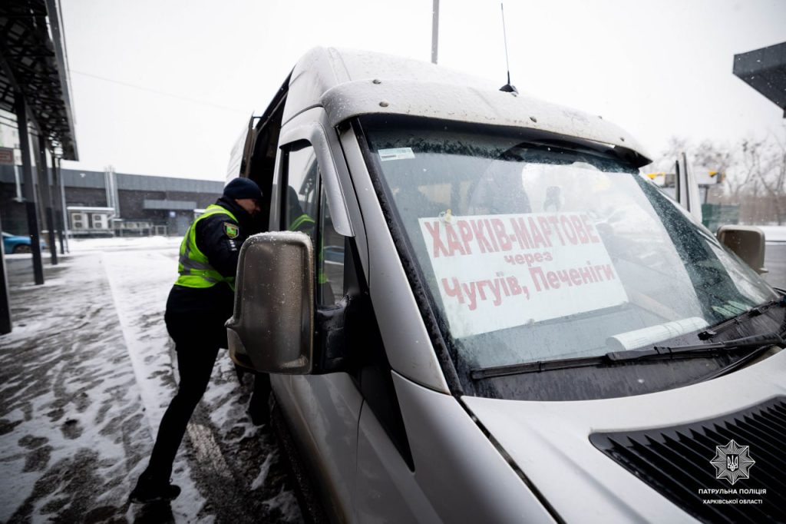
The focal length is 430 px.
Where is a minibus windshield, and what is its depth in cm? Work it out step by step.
Pixel: (552, 247)
Opposite edges: (372, 167), (768, 300)
Apparent span = √((768 - 372)² + (300 - 167)²) = 418 px
Physical span ≈ 145.2 cm
Distance from the camera = focal length × physical span / apparent span = 430 × 145.2 / 418 = 149.4 cm
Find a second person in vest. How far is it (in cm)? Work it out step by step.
Pixel: (199, 320)
Opposite edges: (152, 499), (236, 178)
Apparent span = √((236 - 152)² + (499 - 178)²) = 332 px
Physical span ≈ 178.2 cm
Distance from the camera = focal length × physical span / apparent span = 430 × 178.2 / 332 = 230.8 cm
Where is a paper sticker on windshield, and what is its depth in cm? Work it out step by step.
Pixel: (518, 268)
Opposite edges: (431, 265), (615, 271)
Apparent span = √((615 - 431)² + (271 - 265)²) = 184 px
Physical span ≈ 60.7 cm
Distance from the camera = focal length × physical span / apparent span = 430 × 60.7 / 184 = 141.9 cm
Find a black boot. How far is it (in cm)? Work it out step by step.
Pixel: (153, 490)
Opposite edges: (131, 492), (179, 489)
Apparent span = √((179 - 131)² + (492 - 489)²) = 48 px
Physical span ≈ 25.6 cm
Distance from the camera = focal length × physical span / apparent span = 430 × 25.6 / 48 = 229.3 cm
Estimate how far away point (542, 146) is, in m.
1.716
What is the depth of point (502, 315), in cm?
134.0
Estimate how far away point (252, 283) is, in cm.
125.8
